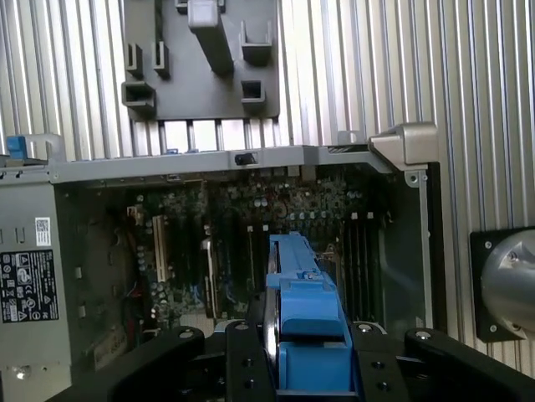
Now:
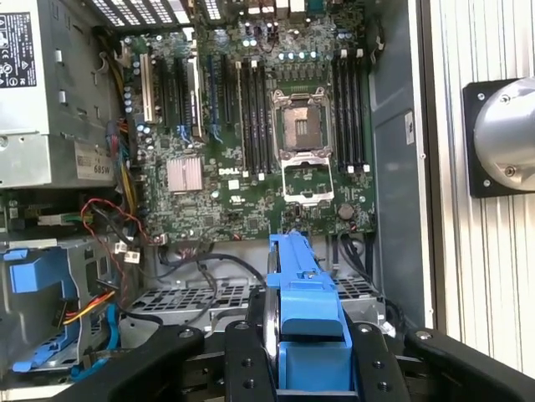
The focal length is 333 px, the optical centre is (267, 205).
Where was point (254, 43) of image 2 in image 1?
[265, 203]
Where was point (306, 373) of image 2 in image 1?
moved
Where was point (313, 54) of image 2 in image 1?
[324, 214]
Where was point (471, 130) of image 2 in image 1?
[477, 277]
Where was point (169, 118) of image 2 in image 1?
[181, 274]
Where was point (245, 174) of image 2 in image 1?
hidden
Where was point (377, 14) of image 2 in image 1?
[388, 190]
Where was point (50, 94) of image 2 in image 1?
[71, 317]
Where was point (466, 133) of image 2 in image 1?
[473, 281]
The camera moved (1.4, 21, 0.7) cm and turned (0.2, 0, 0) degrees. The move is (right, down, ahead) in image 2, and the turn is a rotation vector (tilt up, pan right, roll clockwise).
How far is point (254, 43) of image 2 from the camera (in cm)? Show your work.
Same point in image 1: (265, 203)
Lens distortion: small
With the camera's turn undone = (265, 203) rotated by (-0.2, 0, 0) degrees = (265, 204)
Shift in y = 204 - 43 = 161 px
Pixels from centre = 204 - 205 = -1 px
Depth = (focal length · move down - pixels from centre · move ahead) / shift = (333 · 21 - (-1) · 0.7) / 161 = (6993 - (-0.7)) / 161 = 6993.7 / 161 = 43.4 cm
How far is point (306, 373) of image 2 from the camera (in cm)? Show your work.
Same point in image 1: it moved, so can't triangulate
Depth by eye ≈ 9.9 cm
